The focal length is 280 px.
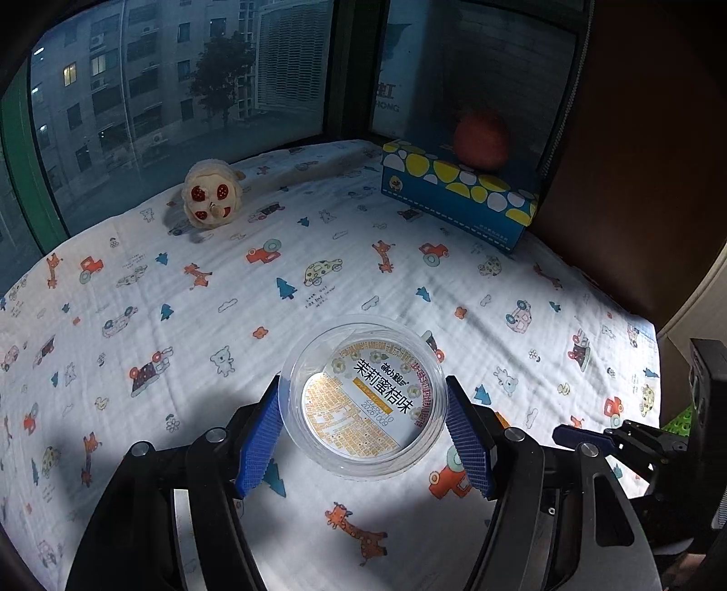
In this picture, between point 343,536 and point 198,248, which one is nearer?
point 343,536

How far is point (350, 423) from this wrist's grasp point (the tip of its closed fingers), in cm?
2.7

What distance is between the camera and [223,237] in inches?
12.24

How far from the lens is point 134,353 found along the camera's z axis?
0.198 metres

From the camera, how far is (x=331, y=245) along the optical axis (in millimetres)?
313

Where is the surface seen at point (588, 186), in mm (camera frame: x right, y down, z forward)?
(303, -166, 258)

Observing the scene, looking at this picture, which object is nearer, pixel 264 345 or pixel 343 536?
pixel 343 536

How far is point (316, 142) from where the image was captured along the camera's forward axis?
1.715 ft

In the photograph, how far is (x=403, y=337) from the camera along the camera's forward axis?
128 millimetres

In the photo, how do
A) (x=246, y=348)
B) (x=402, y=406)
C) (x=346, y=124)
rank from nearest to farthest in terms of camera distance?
(x=402, y=406)
(x=246, y=348)
(x=346, y=124)

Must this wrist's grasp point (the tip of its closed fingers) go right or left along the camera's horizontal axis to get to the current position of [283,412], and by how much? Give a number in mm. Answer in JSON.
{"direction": "left", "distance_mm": 32}

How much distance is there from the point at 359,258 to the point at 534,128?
1.846ft

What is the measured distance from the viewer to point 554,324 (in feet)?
0.875

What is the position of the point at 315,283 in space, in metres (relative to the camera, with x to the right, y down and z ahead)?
(-0.048, -0.026, 0.275)

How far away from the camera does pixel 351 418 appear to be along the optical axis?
4.27 inches

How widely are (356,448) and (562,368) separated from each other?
24.4cm

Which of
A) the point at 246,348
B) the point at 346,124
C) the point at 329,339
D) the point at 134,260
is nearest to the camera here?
the point at 329,339

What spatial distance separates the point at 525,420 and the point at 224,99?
23.06 inches

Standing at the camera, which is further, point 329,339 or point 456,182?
point 456,182

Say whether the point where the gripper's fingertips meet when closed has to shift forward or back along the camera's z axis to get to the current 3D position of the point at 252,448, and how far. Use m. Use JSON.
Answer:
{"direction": "back", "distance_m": 0.057}

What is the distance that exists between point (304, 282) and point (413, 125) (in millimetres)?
707

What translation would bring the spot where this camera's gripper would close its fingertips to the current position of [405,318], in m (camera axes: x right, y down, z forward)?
(0.039, -0.026, 0.124)

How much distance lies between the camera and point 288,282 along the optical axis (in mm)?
271

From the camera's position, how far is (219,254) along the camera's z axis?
29.0 cm

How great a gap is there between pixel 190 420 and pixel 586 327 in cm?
42.5

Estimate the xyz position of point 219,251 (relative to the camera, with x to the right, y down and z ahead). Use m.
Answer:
(-0.169, -0.068, 0.294)

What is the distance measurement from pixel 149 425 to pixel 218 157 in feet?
1.418
